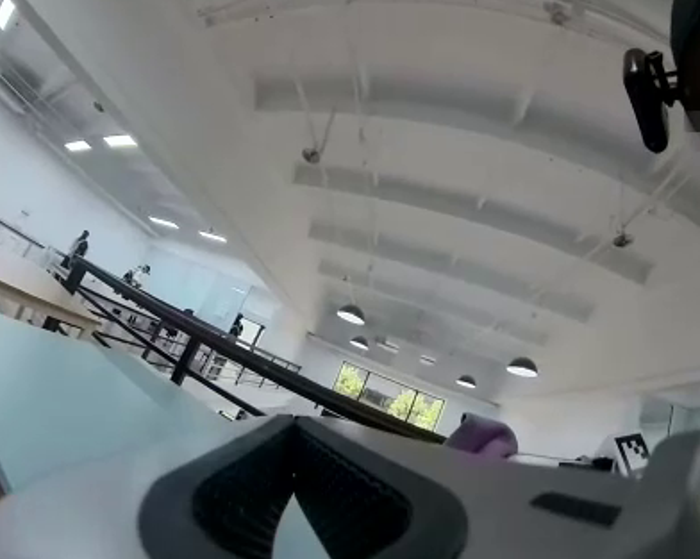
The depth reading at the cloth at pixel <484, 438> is 0.3 meters.
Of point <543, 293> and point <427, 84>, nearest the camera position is point <427, 84>.
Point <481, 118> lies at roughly 2.5 meters from the camera.
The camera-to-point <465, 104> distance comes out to 2.5 meters.
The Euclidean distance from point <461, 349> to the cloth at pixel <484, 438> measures 7.3 meters.
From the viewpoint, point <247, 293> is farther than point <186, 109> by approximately 3.6 meters.
